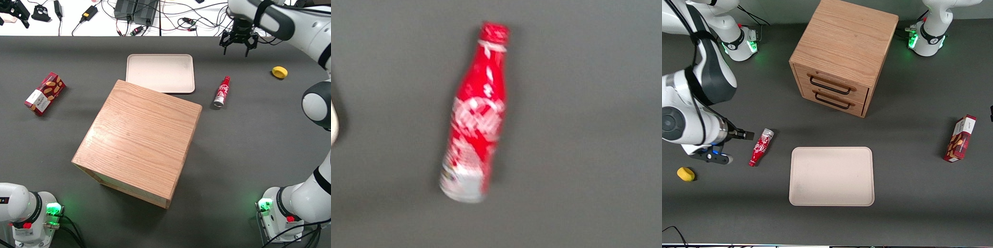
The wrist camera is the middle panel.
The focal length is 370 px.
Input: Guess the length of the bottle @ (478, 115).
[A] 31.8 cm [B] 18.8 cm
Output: B
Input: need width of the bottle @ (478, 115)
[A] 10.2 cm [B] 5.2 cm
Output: B
